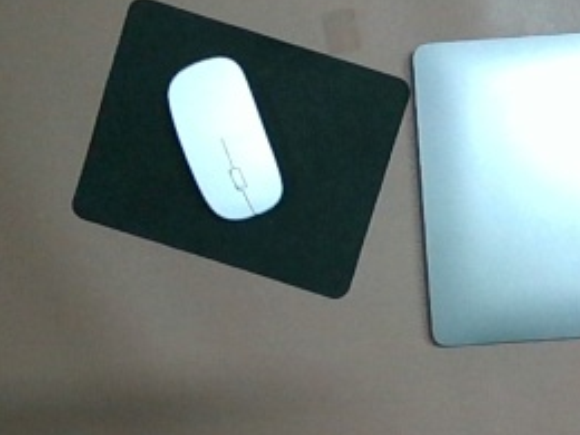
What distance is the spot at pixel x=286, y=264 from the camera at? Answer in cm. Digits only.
63

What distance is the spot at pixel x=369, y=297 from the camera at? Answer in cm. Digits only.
62

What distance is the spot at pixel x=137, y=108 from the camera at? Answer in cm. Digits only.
64

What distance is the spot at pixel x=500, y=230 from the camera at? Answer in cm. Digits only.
59

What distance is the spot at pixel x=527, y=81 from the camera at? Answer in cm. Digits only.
59

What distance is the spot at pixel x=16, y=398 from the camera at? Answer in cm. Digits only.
67

